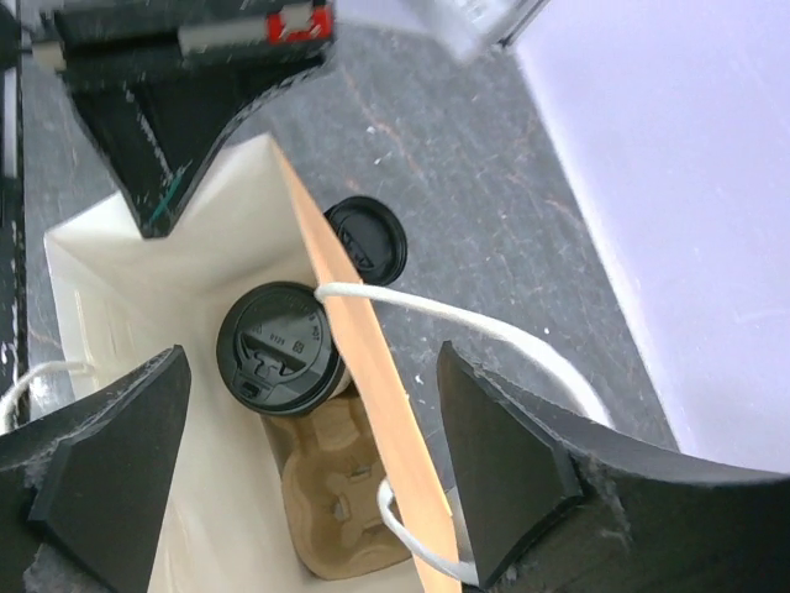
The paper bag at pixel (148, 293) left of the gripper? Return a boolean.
True

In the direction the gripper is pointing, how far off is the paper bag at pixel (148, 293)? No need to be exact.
11 centimetres

